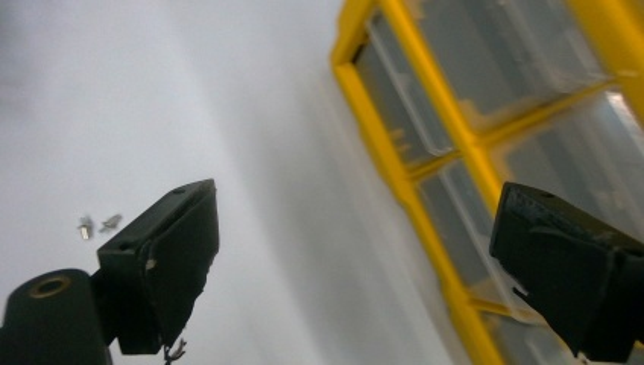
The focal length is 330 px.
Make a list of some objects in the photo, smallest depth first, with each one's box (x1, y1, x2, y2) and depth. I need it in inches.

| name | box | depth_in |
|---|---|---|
| yellow organizer box | [331, 0, 644, 363] | 8.2 |
| small metal screw | [77, 216, 94, 240] | 10.2 |
| small metal screw | [100, 214, 122, 233] | 10.3 |

